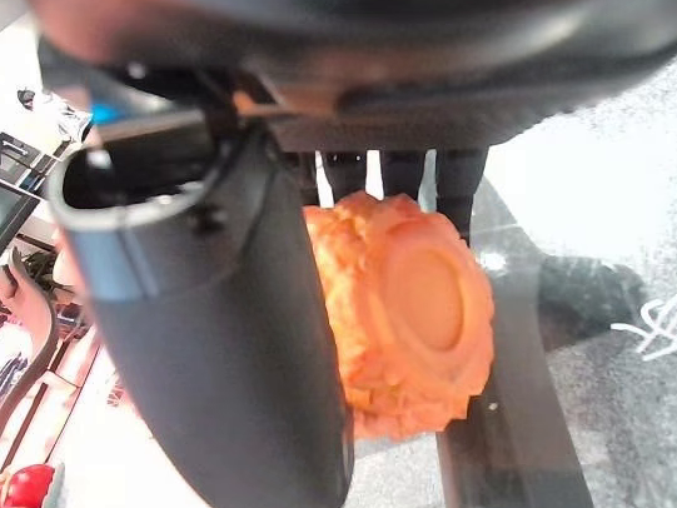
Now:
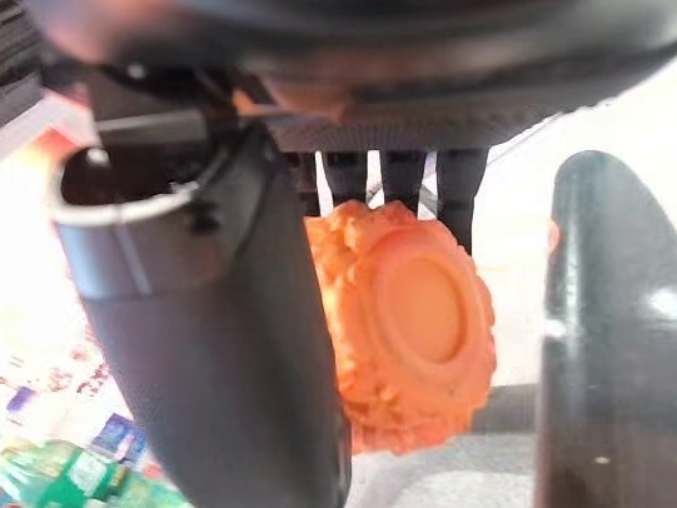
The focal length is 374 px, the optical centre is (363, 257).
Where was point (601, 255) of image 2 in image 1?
hidden
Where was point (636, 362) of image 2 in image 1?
[503, 312]
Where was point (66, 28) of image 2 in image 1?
on the gripper
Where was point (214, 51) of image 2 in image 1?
on the gripper
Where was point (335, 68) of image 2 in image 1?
on the gripper
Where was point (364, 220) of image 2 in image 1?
moved
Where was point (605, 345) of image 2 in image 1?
hidden
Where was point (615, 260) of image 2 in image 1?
hidden
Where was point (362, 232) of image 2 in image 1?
moved
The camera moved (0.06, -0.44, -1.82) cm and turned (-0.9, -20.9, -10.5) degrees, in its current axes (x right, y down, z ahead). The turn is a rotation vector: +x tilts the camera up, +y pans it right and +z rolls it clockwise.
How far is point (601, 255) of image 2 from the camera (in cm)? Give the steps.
Match in image 1: hidden, so can't triangulate
Depth: about 20.2 cm
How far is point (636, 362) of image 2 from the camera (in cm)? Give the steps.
Match in image 1: (503, 312)
Lens distortion: small
Corrected for the turn = (503, 312) rotated by (0.9, 20.9, 10.5) degrees = (675, 363)
Shift in x = 675 - 636 = 39 px
Pixels from centre = 675 - 363 = 312 px
Depth = (focal length * move right - pixels from centre * move ahead) / shift = (374 * 0.06 - 312 * (-1.82)) / 39 = (22.44 - (-567.84)) / 39 = 590.28 / 39 = 15.1 cm
